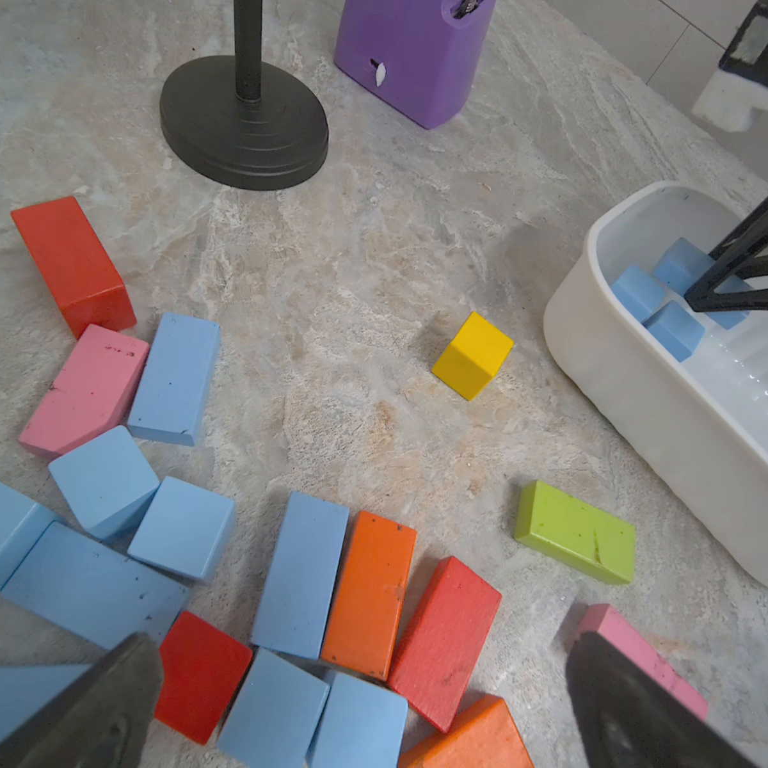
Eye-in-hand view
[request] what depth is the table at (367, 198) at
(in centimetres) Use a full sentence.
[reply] The table at (367, 198) appears at a camera distance of 29.7 cm.
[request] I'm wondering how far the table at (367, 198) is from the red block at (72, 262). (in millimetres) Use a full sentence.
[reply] From the red block at (72, 262) to the table at (367, 198) it is 183 mm.
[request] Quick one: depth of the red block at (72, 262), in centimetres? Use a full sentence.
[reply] The z-distance from the camera to the red block at (72, 262) is 19.4 cm.
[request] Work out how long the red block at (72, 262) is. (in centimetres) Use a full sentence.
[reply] The longest side of the red block at (72, 262) is approximately 6.3 cm.
